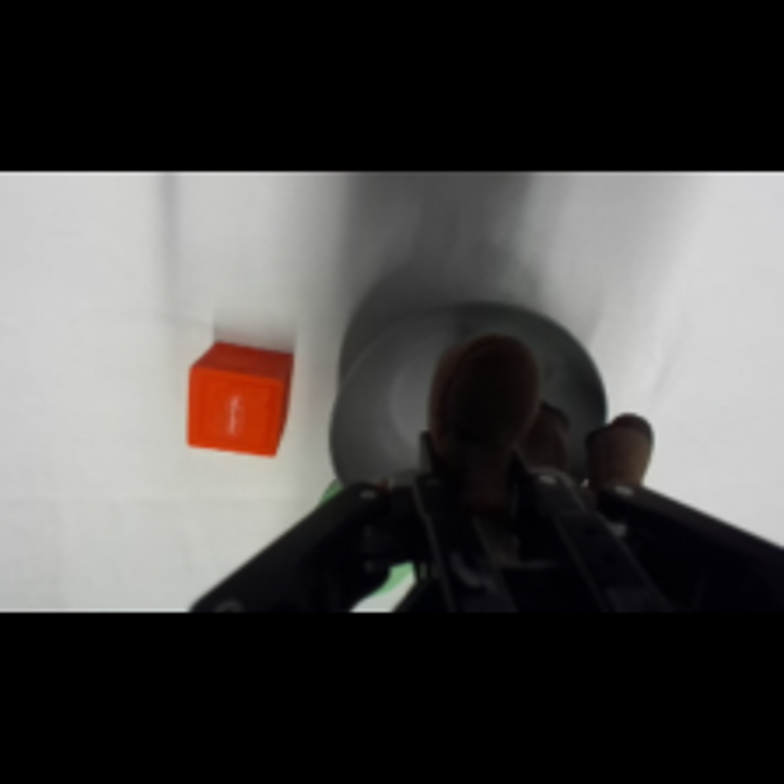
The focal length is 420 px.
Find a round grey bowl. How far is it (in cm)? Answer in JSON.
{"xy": [376, 376], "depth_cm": 29.5}
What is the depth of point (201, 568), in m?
0.36
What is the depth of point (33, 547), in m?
0.35
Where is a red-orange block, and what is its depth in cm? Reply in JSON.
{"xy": [239, 397], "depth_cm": 25.7}
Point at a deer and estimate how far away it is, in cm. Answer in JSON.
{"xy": [488, 393], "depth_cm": 13.6}
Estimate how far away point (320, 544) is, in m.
0.09
